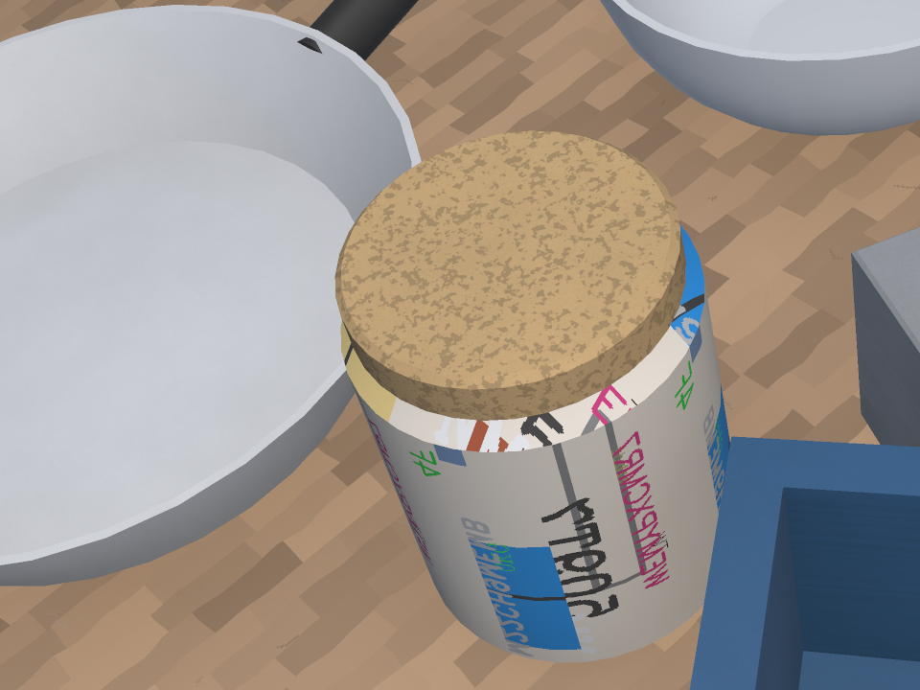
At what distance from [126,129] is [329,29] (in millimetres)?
95

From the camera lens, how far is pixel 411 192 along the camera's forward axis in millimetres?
409

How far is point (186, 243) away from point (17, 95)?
0.094 m

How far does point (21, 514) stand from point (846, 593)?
0.832 ft

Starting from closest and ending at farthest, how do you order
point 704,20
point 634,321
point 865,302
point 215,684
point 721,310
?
point 634,321 < point 865,302 < point 215,684 < point 721,310 < point 704,20

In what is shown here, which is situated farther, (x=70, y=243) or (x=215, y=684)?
(x=70, y=243)

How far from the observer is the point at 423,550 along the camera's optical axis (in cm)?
44.5

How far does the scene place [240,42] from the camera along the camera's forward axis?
0.600 m

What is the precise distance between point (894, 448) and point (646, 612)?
0.275 feet

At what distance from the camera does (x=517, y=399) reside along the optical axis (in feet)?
1.210

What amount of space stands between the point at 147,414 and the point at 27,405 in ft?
0.143

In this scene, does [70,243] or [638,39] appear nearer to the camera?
[638,39]

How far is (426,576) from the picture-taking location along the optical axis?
48.0 centimetres

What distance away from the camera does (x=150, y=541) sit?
482 millimetres

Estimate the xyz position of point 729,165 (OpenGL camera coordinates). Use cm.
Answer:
(8.9, 5.9, -56.1)

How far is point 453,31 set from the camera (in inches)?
25.12

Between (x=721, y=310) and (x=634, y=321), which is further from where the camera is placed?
(x=721, y=310)

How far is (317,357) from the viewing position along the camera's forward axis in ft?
1.766

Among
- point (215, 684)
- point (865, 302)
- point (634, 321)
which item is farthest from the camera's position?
point (215, 684)

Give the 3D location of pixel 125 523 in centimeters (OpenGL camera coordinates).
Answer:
(-9.0, -4.8, -45.7)

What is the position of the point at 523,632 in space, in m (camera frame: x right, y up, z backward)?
(0.016, -0.074, -0.438)

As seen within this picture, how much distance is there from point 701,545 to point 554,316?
91 millimetres

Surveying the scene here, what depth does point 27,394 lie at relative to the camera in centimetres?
55.5
